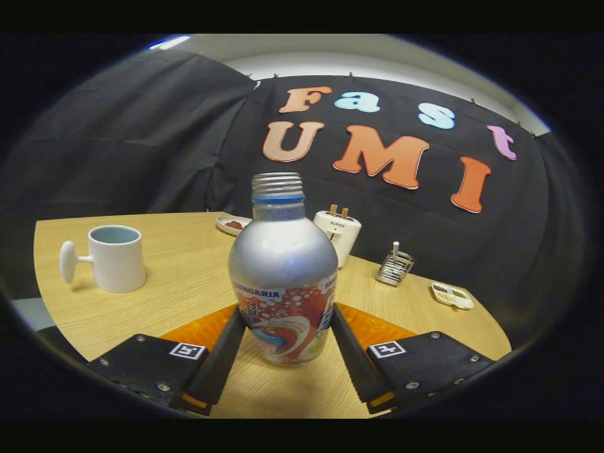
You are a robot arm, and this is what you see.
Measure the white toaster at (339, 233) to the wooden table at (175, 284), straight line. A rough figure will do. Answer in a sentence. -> The distance separating the white toaster at (339, 233) and the wooden table at (175, 284) is roughly 41 cm.
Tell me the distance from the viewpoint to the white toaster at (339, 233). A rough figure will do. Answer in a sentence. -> The white toaster at (339, 233) appears at a camera distance of 54 cm.
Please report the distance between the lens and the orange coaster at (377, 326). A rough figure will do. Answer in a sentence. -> The range from the camera to the orange coaster at (377, 326) is 10 cm.
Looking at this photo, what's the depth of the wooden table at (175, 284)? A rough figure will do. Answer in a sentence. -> Seen from the camera, the wooden table at (175, 284) lies at a depth of 28 cm.
